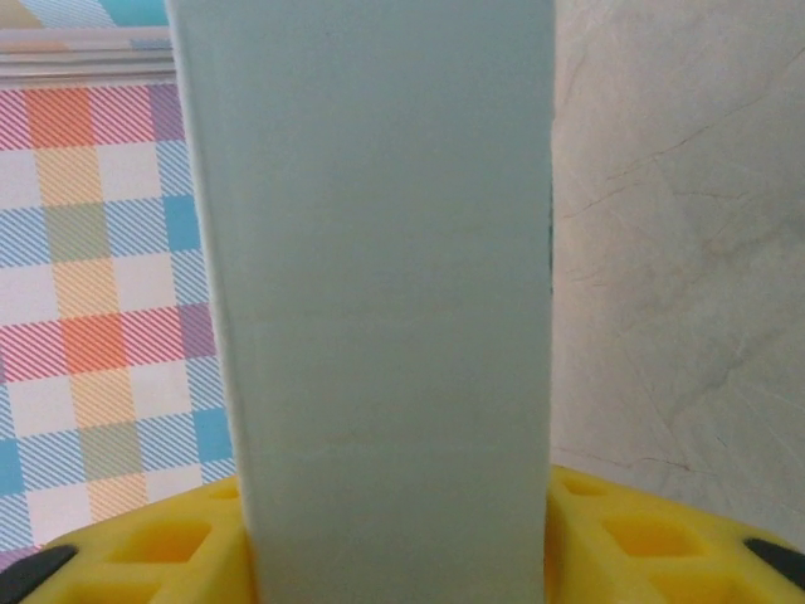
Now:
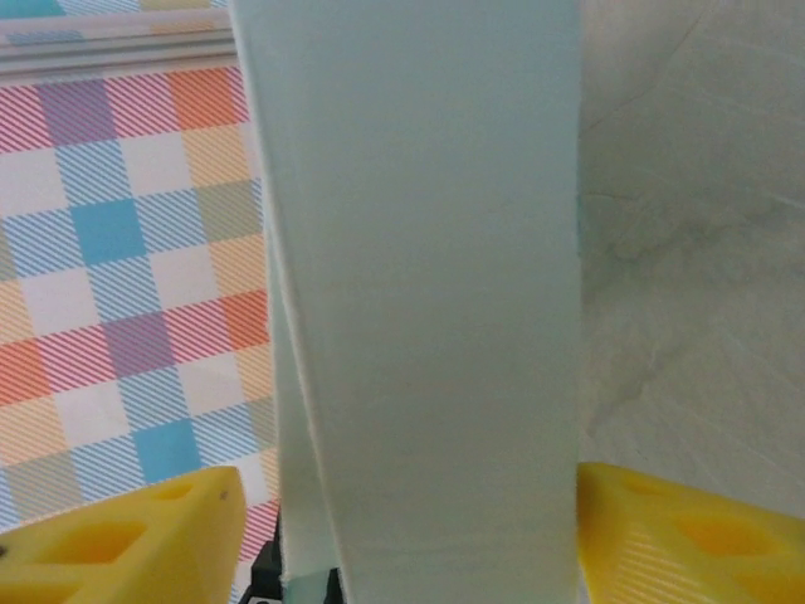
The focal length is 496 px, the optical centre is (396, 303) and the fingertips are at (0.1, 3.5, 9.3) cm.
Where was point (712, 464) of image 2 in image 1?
[798, 447]
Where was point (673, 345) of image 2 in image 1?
[764, 332]
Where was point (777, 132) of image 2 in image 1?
out of view
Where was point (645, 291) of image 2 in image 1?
[739, 283]
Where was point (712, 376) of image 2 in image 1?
[804, 361]
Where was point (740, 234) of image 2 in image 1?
out of view
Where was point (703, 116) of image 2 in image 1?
out of view
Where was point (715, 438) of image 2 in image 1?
[803, 421]
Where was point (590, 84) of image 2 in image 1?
[700, 91]
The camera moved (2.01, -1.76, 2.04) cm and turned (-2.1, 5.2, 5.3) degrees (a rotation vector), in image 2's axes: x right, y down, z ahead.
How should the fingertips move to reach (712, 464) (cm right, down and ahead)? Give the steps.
Same point in image 1: (798, 447)
Lens distortion: small
With the camera's turn undone = (798, 447) rotated by (2.1, -5.2, -5.3) degrees = (735, 386)
Disparity in y = 386 − 464 = -78 px
Pixels from centre = 386 − 303 = 83 px
Depth = (focal length × move down − pixels from centre × move ahead) ÷ disparity = (496 × (-1.76) − 83 × 2.04) ÷ (-78) = (-872.96 − 169.32) ÷ (-78) = -1042.28 ÷ (-78) = 13.4 cm
Right of the camera ≈ 8.7 cm
Down from the camera ≈ 4.4 cm
From the fingertips = (right, down, depth) − fingertips = (8.7, 4.4, 13.4) − (0.1, 3.5, 9.3) = (8.6, 0.9, 4.1) cm
Between the fingers? no
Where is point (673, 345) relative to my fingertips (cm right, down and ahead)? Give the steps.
Same point in image 1: (764, 332)
Lens distortion: small
With the camera's turn undone = (764, 332) rotated by (2.1, -5.2, -5.3) degrees = (699, 283)
Disparity in y = 283 − 345 = -62 px
Pixels from centre = 283 − 303 = -20 px
Depth = (focal length × move down − pixels from centre × move ahead) ÷ disparity = (496 × (-1.76) − (-20) × 2.04) ÷ (-62) = (-872.96 − (-40.8)) ÷ (-62) = -832.16 ÷ (-62) = 13.4 cm
Right of the camera = (x − centre x) × depth ÷ focal length = (673 − 396) × 13.4 ÷ 496 = 7.5 cm
Down from the camera = (y − centre y) × depth ÷ focal length = (345 − 303) × 13.4 ÷ 496 = 1.1 cm
From the fingertips = (right, down, depth) − fingertips = (7.5, 1.1, 13.4) − (0.1, 3.5, 9.3) = (7.4, -2.4, 4.1) cm
Between the fingers? no
